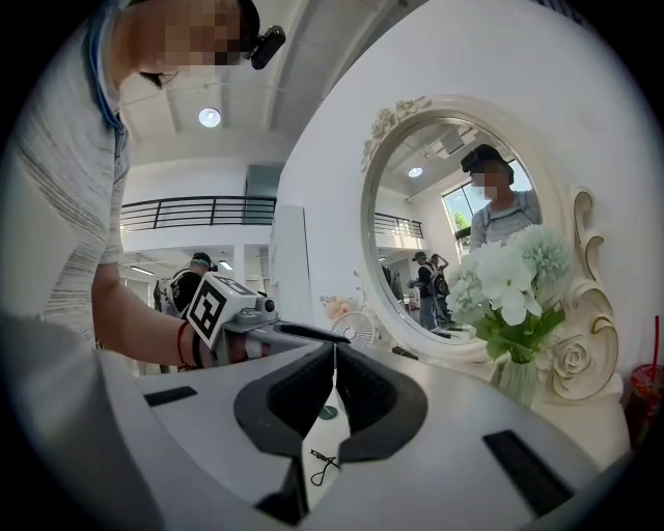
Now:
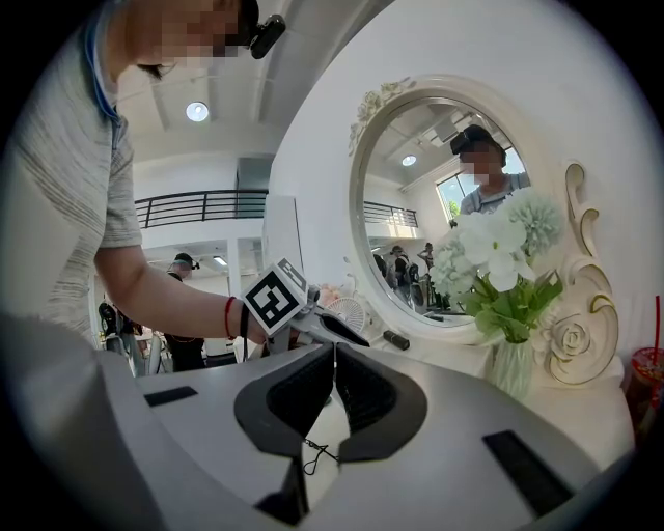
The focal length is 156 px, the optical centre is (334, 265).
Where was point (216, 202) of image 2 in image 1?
[224, 208]
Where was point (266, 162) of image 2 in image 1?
[275, 170]
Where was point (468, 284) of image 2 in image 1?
[481, 313]
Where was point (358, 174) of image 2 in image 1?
[370, 190]
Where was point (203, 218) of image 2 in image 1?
[211, 222]
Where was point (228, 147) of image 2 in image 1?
[238, 154]
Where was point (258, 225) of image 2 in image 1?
[266, 232]
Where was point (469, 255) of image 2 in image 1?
[485, 290]
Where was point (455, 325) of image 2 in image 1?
[463, 343]
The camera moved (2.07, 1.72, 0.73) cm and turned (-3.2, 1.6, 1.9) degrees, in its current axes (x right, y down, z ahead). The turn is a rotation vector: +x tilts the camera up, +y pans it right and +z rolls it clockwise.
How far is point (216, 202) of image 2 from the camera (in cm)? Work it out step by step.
In image 1: (224, 208)
Lens distortion: too large to triangulate
Depth: about 322.0 cm
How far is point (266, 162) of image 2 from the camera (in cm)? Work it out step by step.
In image 1: (275, 170)
Lens distortion: too large to triangulate
Depth: about 397.9 cm
